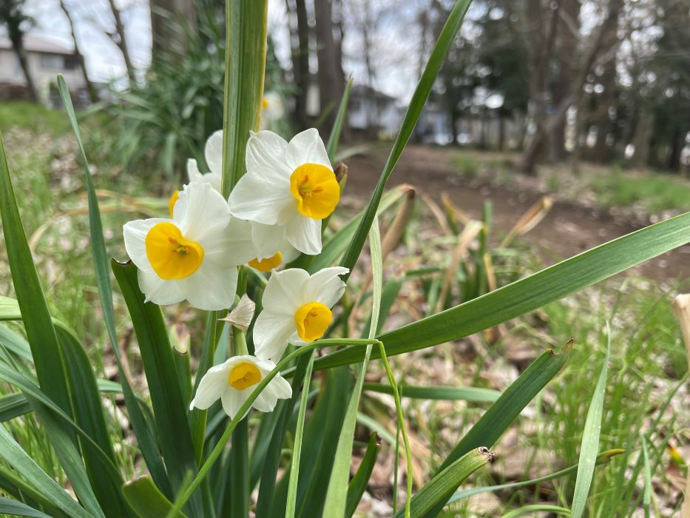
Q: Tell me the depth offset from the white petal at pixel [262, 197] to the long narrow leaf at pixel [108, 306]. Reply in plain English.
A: From the viewpoint, the long narrow leaf at pixel [108, 306] is farther than the white petal at pixel [262, 197] by approximately 4.1 centimeters.
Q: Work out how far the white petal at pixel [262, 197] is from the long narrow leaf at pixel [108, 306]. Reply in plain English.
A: Measured point to point, the white petal at pixel [262, 197] and the long narrow leaf at pixel [108, 306] are 8.1 centimeters apart.
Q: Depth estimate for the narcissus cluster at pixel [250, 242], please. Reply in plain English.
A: The photo places the narcissus cluster at pixel [250, 242] at a depth of 19.7 centimeters.
